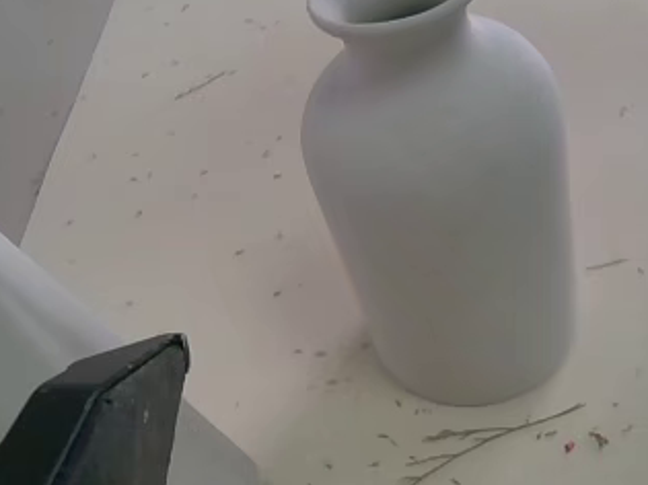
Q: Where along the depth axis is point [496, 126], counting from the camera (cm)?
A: It's about 21.0 centimetres away.
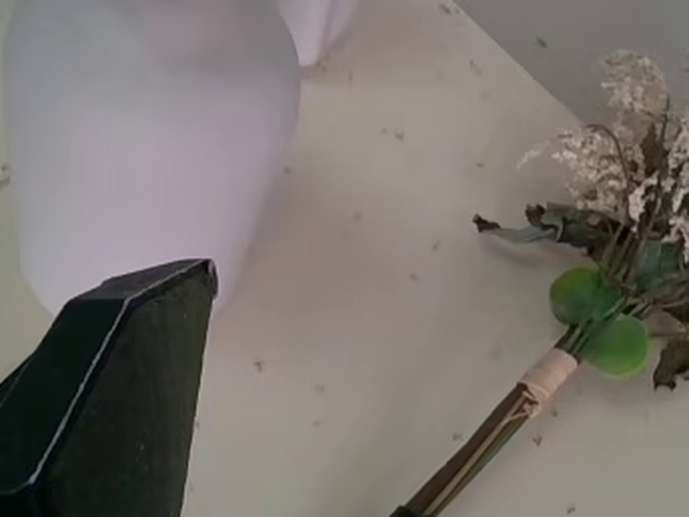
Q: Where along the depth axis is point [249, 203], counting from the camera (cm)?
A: It's about 22.7 centimetres away.
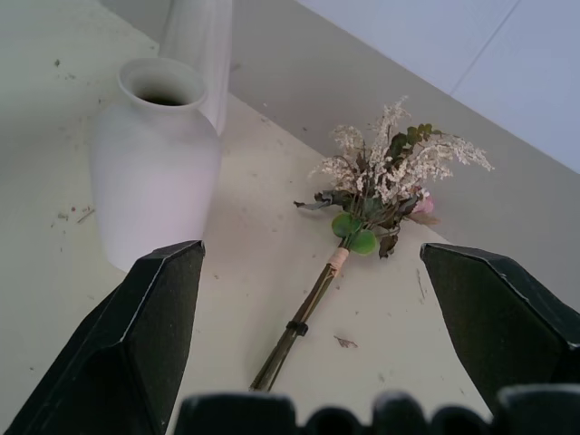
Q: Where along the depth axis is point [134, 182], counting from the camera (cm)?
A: It's about 20.0 centimetres away.
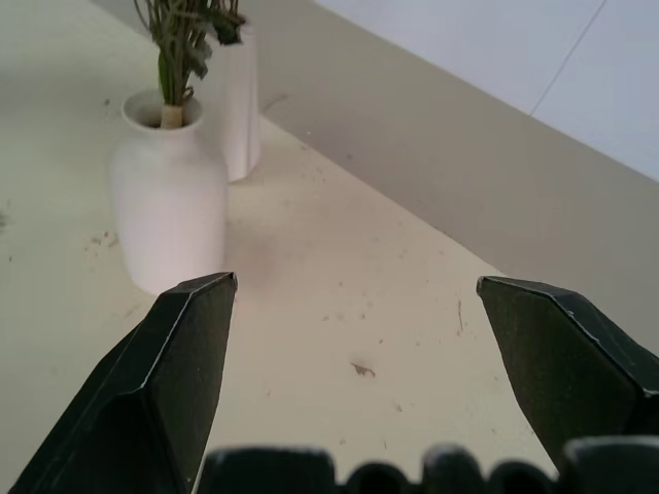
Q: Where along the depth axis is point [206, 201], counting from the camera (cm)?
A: It's about 26.1 centimetres away.
